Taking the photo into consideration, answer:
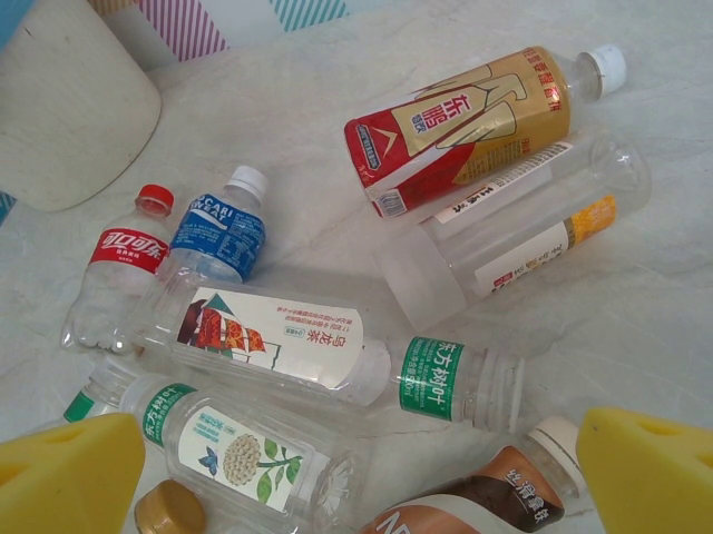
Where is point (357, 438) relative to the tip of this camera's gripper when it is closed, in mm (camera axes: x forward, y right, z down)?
(170, 2, 68)

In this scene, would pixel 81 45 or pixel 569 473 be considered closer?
pixel 569 473

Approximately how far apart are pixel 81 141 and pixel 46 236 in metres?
0.128

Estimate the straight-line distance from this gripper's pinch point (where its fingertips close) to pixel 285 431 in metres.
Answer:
0.143

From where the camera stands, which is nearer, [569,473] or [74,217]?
[569,473]

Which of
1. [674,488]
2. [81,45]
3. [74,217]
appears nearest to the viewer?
[674,488]

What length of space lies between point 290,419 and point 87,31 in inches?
17.89

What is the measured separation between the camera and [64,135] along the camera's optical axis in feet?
1.469

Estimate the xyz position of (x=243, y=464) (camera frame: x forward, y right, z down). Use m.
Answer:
(0.218, -0.054, 0.098)

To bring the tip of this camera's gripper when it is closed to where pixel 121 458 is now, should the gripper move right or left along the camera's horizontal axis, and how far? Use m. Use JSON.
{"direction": "left", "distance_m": 0.047}

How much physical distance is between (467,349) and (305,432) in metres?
0.092

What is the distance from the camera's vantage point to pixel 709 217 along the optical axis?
9.80 inches

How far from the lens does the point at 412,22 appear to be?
44.5cm

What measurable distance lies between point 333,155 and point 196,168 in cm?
16.4

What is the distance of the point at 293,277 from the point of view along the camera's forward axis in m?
0.342

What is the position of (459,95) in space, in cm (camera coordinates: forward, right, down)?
(27.8, 6.9, -11.1)

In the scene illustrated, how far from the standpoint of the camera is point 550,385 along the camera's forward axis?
9.37 inches

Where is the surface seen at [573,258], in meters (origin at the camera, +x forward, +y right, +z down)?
(0.267, 0.136, -0.006)

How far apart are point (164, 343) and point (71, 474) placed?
0.215 metres

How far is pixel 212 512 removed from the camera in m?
0.268

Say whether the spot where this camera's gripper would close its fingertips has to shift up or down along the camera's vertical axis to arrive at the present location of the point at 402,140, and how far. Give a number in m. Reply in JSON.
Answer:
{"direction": "up", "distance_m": 0.118}

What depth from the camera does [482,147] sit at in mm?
277

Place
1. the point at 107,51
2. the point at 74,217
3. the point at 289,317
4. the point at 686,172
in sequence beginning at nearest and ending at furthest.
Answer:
the point at 289,317, the point at 686,172, the point at 107,51, the point at 74,217

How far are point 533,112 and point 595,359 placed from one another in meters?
0.150

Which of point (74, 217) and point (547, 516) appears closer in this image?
point (547, 516)

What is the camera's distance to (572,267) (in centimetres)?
26.4

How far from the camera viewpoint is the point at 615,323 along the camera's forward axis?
241 mm
